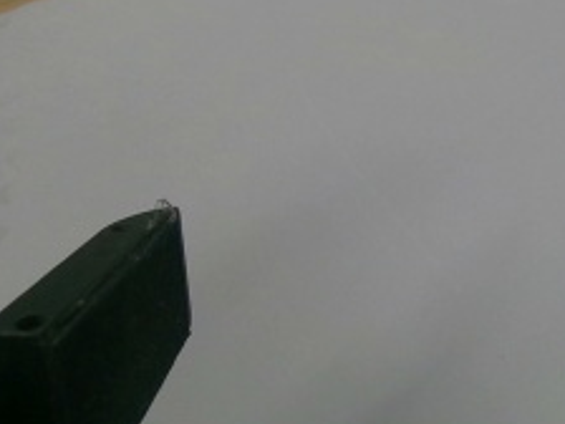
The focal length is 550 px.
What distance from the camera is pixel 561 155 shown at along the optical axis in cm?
20.3

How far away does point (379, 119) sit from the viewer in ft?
0.771

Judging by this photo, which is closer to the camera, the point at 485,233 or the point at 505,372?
the point at 505,372

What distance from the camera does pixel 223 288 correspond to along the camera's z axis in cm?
19.5

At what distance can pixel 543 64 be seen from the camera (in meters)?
0.239

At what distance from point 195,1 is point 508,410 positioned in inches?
10.91

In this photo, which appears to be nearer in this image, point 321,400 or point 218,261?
point 321,400

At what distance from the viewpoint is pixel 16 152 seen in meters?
0.263

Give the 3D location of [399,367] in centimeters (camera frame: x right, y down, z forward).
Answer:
(3.6, 4.7, 16.3)

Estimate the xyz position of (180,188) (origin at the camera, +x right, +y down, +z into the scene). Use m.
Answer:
(-0.040, -0.010, 0.231)

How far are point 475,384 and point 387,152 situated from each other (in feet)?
0.333

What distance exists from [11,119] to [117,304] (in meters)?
0.234

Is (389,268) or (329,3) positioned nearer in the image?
(389,268)

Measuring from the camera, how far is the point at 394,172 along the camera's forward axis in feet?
0.700

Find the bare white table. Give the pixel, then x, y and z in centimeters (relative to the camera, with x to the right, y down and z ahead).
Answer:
[399,87], at (5.4, -5.8, 24.6)

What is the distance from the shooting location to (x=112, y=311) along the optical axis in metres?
0.077

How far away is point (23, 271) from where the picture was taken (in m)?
0.217

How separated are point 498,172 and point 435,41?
93 millimetres
